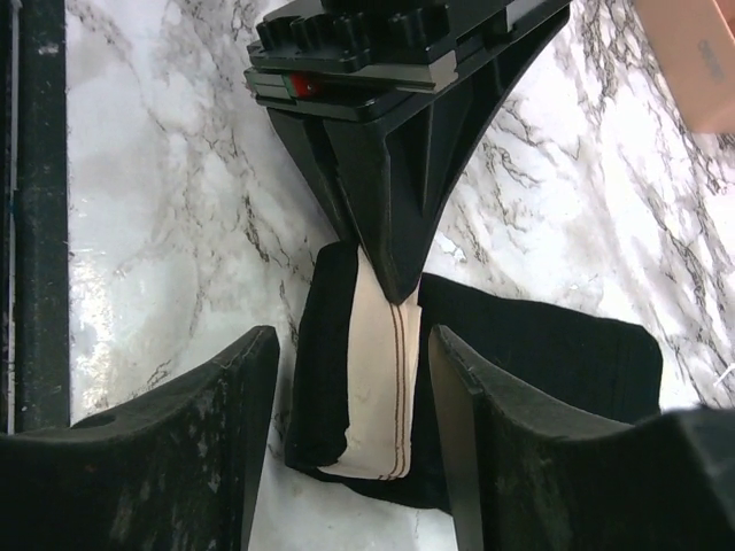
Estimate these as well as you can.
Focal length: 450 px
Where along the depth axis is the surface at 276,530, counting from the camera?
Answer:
15.5 cm
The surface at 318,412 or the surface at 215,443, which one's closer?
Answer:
the surface at 215,443
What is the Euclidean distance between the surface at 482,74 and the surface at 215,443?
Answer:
13.7 cm
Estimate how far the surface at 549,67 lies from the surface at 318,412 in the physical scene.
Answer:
24.9 cm
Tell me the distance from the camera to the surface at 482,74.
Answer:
15.0 cm
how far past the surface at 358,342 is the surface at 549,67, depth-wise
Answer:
11.5 cm
